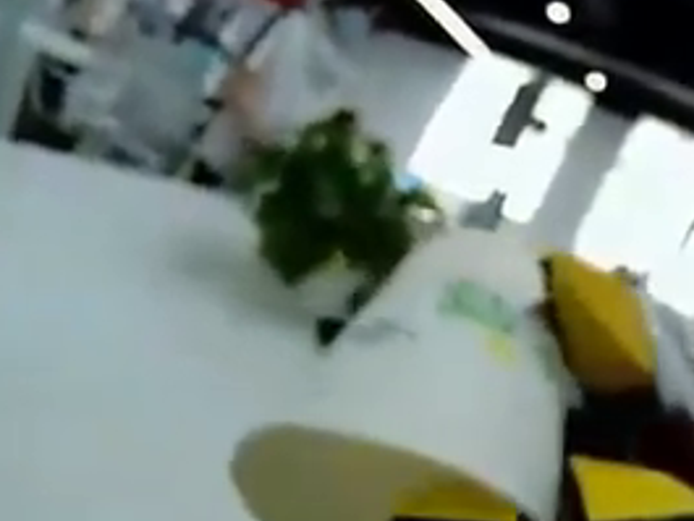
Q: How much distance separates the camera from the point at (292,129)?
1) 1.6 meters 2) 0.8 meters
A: 1
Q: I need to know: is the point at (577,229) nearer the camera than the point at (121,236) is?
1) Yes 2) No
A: 2
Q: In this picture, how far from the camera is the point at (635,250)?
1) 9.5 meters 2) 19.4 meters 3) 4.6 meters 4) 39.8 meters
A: 3
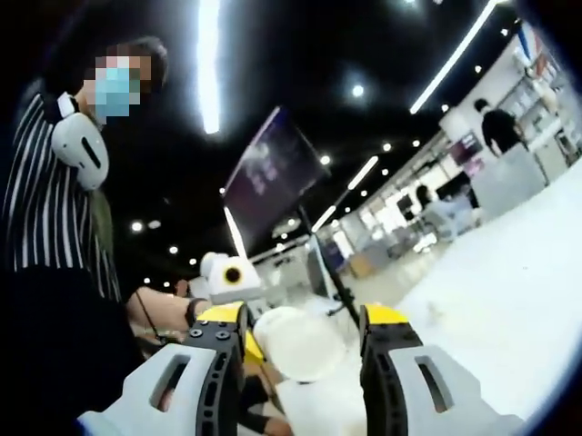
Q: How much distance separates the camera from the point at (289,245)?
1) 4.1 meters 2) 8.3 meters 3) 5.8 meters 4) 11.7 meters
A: 3
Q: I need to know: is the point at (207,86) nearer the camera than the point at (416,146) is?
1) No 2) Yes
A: 2
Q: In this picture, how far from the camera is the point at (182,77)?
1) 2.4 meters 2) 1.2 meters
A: 2
